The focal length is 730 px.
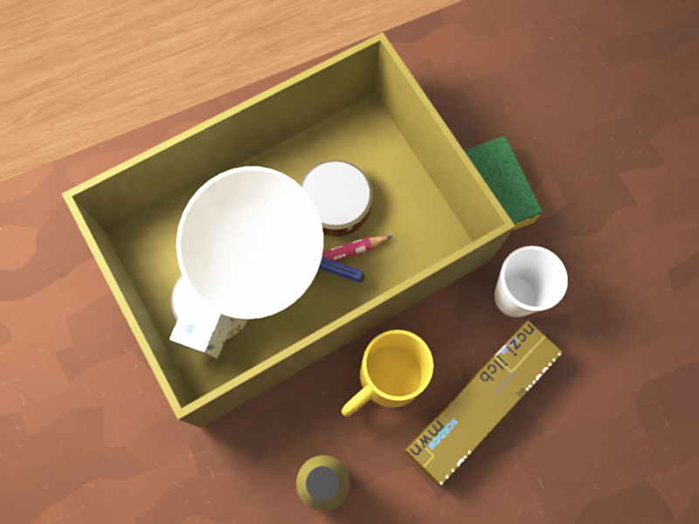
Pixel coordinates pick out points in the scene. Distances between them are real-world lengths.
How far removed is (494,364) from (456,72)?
378 mm

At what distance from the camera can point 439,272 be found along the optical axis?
74.3cm

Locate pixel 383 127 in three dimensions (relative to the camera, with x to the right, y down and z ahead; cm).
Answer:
(4.1, -16.5, 89.9)

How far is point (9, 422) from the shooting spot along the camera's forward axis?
0.79 metres

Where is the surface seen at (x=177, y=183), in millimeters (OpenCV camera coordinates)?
(-197, -90, 841)

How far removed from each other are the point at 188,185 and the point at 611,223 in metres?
0.50

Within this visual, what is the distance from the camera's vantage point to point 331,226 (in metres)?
0.83

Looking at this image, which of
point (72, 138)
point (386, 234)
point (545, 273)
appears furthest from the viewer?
point (72, 138)

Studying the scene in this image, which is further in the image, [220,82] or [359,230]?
[220,82]

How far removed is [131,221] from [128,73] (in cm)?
107.6

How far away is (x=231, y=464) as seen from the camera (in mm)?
786

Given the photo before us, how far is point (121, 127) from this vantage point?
1.76 m

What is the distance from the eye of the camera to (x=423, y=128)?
81.8 centimetres

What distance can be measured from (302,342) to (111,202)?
27.3 centimetres

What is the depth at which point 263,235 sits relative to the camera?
761 mm

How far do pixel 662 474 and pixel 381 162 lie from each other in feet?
1.55

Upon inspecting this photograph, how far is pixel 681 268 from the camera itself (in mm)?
858

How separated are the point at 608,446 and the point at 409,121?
425 millimetres

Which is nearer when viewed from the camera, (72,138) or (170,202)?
(170,202)

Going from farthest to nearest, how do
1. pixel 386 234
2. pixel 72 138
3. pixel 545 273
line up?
pixel 72 138 → pixel 386 234 → pixel 545 273

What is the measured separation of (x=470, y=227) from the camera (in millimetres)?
842

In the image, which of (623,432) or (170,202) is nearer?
(623,432)

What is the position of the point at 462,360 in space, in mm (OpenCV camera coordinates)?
(127, 110, 823)
